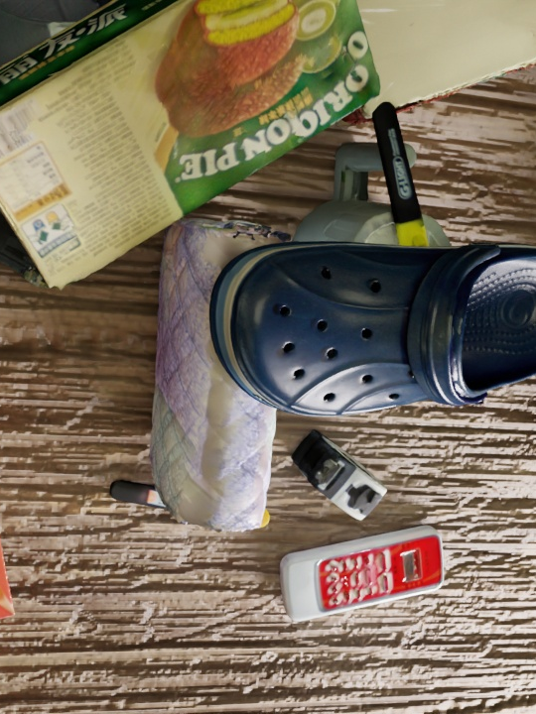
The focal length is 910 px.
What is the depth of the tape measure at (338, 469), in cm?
68.1
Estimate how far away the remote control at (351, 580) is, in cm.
72.9
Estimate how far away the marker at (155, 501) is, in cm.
68.6
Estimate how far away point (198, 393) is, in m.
0.569
